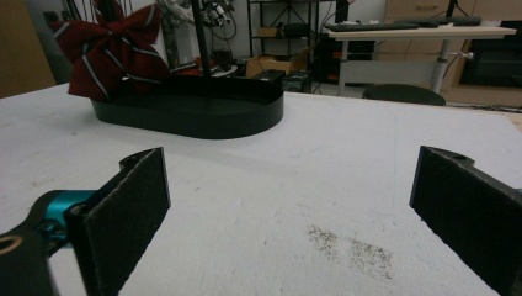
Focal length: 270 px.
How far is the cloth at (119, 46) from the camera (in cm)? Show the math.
Actual size: about 12.1 cm
Endpoints: (68, 58), (155, 38)
Size in pixels = sqrt((155 - 68)^2 + (58 - 38)^2) = 89 px
Depth = focal length * actual size / size in pixels = 270 * 12.1 / 89 = 36.7 cm
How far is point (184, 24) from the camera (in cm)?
269.5
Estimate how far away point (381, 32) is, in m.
1.271
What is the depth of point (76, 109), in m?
0.425
